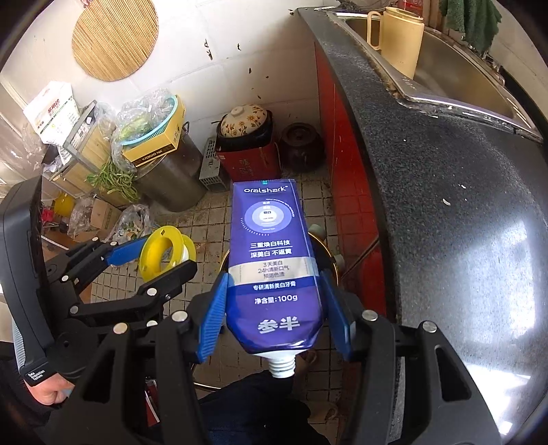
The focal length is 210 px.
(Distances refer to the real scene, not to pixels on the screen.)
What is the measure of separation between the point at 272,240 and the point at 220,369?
94.6 cm

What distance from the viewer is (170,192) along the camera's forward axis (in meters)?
0.943

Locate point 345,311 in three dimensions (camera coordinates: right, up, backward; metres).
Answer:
(0.029, -0.036, -0.079)

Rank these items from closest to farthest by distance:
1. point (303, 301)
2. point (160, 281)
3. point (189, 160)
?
point (303, 301) < point (160, 281) < point (189, 160)

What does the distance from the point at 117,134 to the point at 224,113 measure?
1.751 feet

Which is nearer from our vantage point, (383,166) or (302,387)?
(383,166)

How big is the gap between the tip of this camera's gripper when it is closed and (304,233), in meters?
0.036

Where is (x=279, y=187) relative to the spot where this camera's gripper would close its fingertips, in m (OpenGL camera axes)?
(0.002, 0.065, -0.029)

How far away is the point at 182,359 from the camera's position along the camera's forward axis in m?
0.053

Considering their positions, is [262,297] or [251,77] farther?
[251,77]

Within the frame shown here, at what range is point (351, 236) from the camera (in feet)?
1.584

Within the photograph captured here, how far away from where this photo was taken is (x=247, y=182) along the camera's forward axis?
163mm

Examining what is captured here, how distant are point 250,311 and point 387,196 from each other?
0.123 m

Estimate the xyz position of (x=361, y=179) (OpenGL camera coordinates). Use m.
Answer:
(0.150, 0.079, -0.342)

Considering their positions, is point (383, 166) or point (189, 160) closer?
point (383, 166)

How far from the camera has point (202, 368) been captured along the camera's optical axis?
784 millimetres

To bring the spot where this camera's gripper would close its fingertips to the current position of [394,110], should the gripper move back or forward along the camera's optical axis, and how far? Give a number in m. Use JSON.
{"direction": "forward", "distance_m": 0.041}

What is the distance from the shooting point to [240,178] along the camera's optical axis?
1045 mm

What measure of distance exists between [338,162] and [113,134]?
0.897 meters

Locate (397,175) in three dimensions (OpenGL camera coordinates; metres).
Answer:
(0.097, 0.040, -0.145)

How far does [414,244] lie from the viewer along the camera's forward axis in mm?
124

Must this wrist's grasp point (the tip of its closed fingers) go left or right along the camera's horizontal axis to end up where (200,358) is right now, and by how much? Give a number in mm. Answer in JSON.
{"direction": "left", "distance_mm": 28}

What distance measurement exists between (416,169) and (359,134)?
63mm

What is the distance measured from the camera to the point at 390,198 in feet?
0.458

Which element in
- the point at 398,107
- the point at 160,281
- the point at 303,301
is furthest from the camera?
the point at 398,107

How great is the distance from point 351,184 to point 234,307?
1.325ft

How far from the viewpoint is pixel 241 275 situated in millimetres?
113
